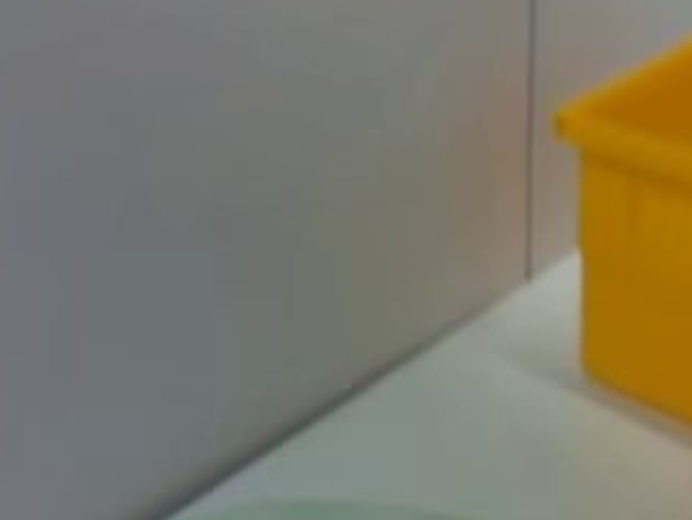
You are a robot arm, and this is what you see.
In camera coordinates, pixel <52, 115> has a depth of 398 mm.
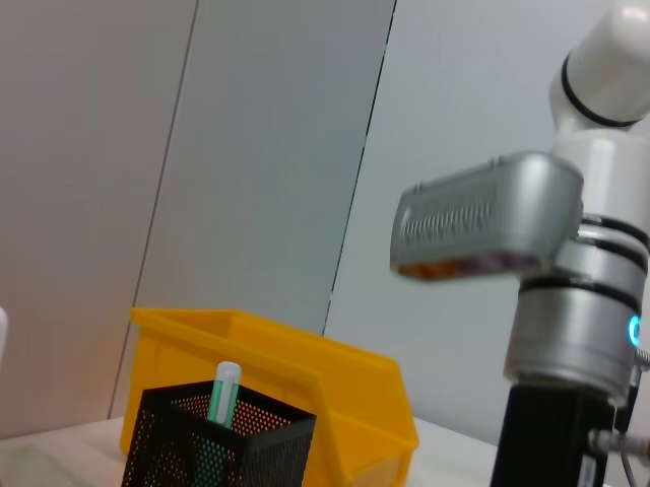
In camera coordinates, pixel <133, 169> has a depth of 558 mm.
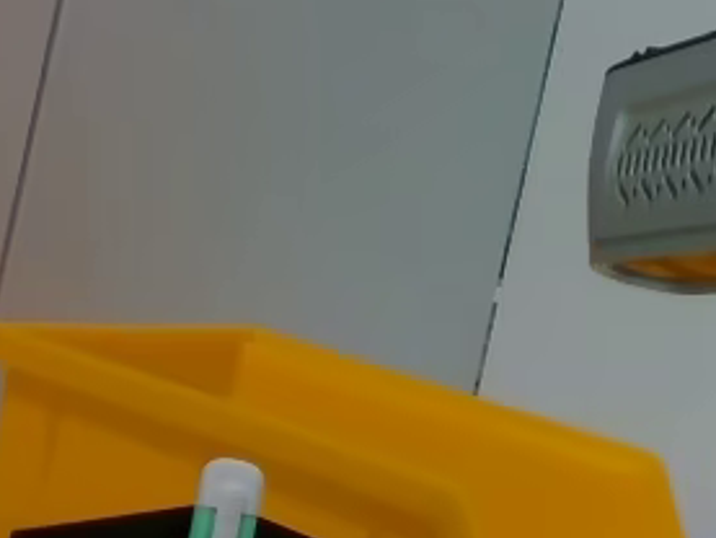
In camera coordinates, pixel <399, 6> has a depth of 791 mm.
